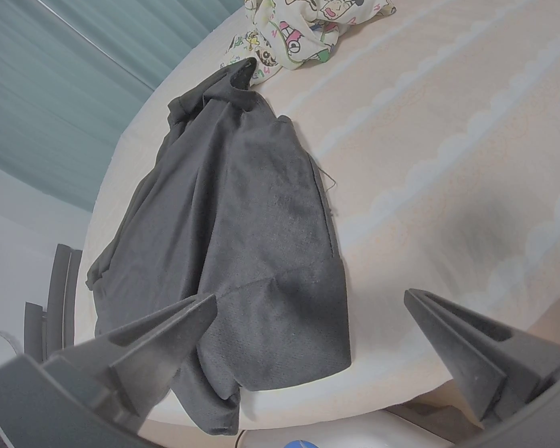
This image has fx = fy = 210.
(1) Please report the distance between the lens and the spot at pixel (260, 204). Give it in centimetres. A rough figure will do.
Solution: around 17 centimetres
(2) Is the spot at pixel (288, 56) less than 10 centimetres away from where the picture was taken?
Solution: no
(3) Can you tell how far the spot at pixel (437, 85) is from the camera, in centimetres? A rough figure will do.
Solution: around 11 centimetres
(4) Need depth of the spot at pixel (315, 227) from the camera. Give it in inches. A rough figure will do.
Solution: around 5 inches
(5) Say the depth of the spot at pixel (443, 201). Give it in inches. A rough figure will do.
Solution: around 4 inches
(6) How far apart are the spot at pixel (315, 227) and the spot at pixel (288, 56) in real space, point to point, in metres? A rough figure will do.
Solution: around 0.21 metres
